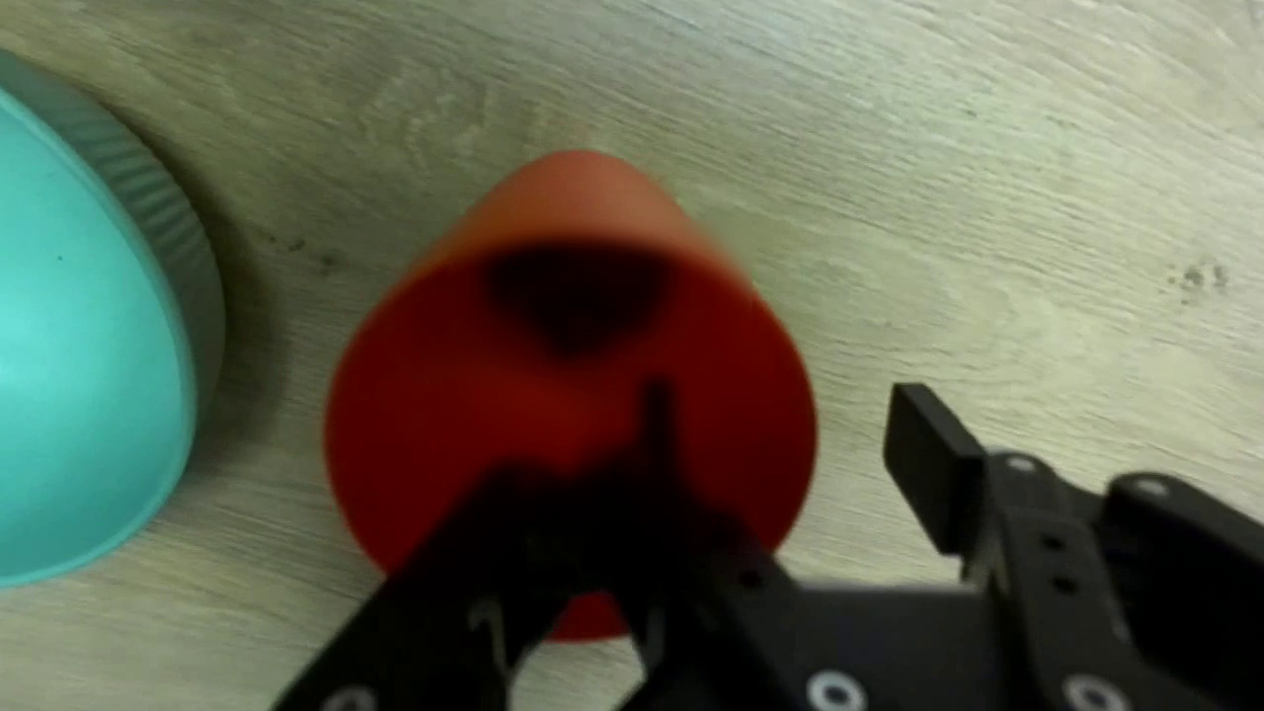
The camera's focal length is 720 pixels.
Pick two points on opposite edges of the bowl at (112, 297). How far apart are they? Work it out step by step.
True size ≈ 11.0 cm
Opposite edges: (112, 118), (112, 549)
Apparent size = 549 - 118 = 431 px
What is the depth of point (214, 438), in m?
0.259
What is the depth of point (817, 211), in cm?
23.8
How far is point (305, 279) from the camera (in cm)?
23.6
